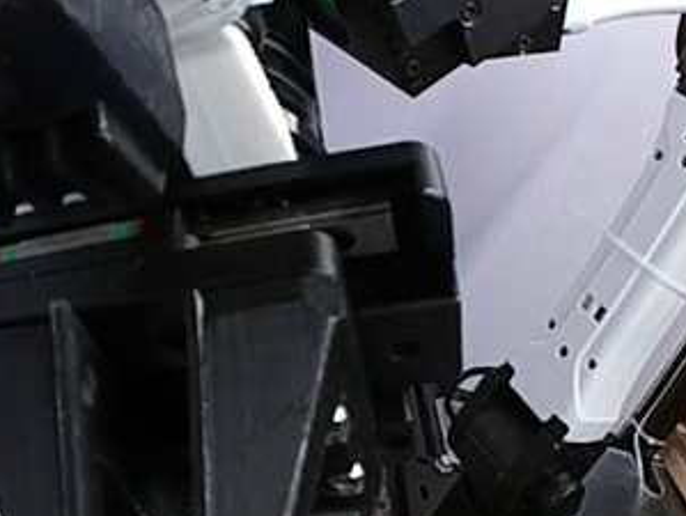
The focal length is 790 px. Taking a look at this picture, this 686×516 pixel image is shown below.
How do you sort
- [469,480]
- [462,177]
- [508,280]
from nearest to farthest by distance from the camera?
1. [469,480]
2. [462,177]
3. [508,280]

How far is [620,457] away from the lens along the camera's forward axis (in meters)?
0.723

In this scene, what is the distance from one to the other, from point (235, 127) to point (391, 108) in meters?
0.483

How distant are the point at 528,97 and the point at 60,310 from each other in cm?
53.6

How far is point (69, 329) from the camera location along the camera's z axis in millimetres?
113

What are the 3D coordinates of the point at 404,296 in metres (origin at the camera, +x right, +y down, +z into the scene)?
(0.010, 0.006, 0.132)

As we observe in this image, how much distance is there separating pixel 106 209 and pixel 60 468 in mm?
43

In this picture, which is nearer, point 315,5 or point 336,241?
point 336,241

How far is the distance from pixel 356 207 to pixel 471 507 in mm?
387

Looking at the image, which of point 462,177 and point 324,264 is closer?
point 324,264

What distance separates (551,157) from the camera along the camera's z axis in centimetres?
62.3

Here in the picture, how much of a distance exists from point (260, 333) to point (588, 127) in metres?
0.557

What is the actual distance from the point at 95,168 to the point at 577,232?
61.0 cm

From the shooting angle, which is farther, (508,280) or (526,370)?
(508,280)

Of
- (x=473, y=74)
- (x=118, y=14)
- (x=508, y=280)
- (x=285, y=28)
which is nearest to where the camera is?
(x=118, y=14)

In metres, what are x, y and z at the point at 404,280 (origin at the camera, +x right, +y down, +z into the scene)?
(0.010, 0.004, 0.131)

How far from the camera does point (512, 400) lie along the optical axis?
0.443 m

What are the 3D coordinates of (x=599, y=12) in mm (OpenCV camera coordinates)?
(84, -77, 237)

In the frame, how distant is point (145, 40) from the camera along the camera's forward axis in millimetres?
84

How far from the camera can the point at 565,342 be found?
42.2 centimetres

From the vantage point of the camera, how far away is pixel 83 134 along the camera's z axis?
8.3 centimetres

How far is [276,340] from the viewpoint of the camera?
11.1cm

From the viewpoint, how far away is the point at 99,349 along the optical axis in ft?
0.389
